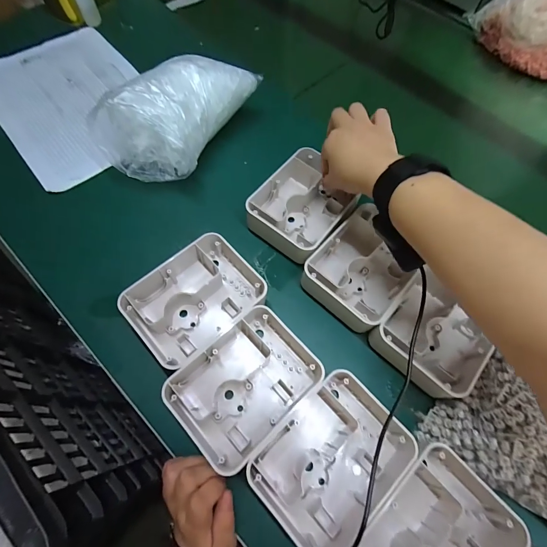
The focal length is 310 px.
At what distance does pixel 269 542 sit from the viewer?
0.27m

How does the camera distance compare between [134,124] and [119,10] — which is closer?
[134,124]

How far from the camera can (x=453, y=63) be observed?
64.0 centimetres

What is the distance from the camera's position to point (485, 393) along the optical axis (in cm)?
29.0

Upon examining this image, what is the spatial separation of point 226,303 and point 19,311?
1.398 ft

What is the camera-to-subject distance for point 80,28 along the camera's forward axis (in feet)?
1.75

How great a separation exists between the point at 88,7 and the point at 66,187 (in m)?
0.35

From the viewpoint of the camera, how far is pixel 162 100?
0.34 meters

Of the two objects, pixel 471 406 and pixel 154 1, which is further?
pixel 154 1

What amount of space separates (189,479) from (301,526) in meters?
0.11

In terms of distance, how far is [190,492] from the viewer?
253 mm

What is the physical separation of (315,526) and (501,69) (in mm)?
783

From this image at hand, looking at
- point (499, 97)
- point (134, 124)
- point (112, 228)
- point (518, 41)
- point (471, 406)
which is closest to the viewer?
point (471, 406)

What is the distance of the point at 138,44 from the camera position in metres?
0.52

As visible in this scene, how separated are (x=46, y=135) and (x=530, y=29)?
2.557 ft

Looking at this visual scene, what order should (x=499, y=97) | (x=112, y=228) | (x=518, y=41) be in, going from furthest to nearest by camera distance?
(x=499, y=97) > (x=518, y=41) > (x=112, y=228)

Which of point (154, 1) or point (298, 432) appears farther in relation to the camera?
point (154, 1)

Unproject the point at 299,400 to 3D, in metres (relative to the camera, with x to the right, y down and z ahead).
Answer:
(0.026, 0.127, 0.312)

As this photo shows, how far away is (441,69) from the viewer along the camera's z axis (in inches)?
26.18

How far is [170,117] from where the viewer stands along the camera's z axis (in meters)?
0.35

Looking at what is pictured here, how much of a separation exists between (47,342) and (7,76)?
0.42 m

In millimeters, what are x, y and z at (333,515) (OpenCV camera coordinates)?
(53, 216, 278)

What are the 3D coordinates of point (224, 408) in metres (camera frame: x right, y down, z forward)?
(-0.049, 0.133, 0.307)
